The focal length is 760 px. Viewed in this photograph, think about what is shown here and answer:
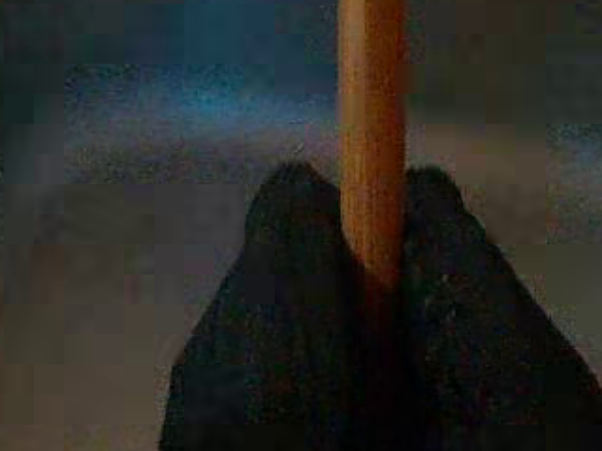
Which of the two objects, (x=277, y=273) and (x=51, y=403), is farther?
(x=51, y=403)

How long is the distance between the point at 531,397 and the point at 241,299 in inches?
1.03

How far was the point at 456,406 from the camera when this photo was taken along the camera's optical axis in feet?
0.211

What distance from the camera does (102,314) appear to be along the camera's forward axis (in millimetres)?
326

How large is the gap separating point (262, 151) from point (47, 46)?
0.112m

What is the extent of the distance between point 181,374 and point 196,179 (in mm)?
305

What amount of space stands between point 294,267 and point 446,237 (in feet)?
0.055

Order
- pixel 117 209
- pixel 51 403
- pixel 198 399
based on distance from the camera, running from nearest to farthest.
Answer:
pixel 198 399, pixel 51 403, pixel 117 209

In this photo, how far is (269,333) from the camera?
0.065 metres

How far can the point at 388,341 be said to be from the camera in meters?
0.078

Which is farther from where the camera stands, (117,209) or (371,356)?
(117,209)

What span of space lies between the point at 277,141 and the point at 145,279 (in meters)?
0.093

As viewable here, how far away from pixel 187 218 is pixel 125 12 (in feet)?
0.325

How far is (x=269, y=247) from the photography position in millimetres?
75

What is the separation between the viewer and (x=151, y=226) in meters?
0.352

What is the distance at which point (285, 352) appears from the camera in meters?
0.064

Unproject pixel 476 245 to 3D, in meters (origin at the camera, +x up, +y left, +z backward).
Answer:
(-0.002, -0.018, -0.077)

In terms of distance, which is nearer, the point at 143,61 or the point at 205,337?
the point at 205,337

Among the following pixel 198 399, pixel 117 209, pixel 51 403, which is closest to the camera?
pixel 198 399

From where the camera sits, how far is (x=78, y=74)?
1.113 feet

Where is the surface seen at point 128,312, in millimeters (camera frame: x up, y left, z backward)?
(-37, 74, -327)

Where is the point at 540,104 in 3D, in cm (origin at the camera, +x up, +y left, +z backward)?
(5.9, -11.5, -35.9)

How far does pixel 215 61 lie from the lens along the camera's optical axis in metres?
0.351
